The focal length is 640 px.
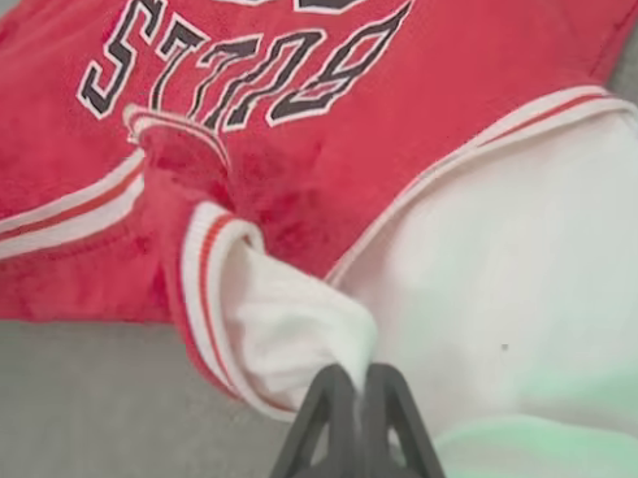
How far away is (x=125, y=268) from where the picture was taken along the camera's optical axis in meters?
0.228

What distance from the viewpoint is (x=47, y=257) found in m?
0.239

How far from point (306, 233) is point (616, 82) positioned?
111 millimetres

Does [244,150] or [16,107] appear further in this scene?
[16,107]

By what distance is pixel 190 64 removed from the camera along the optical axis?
27.5cm

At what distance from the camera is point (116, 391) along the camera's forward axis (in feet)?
0.782

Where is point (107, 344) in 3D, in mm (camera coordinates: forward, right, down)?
(248, -81, 41)

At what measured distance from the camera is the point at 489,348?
0.146 metres

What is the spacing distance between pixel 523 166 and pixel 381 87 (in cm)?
7.3

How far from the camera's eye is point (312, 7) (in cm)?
25.6

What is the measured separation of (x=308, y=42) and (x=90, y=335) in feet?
0.467

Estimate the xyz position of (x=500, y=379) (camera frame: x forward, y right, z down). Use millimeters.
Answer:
(141, 41, 32)

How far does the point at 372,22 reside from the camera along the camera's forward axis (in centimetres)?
23.7

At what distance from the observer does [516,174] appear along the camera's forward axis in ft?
0.535

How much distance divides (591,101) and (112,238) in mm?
160

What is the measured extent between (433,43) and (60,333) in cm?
18.3

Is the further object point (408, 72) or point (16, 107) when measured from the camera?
point (16, 107)

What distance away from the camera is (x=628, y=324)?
13.9cm

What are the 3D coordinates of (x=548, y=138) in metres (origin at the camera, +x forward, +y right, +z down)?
(0.166, 0.060, -0.026)

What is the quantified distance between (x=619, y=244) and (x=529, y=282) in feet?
0.075
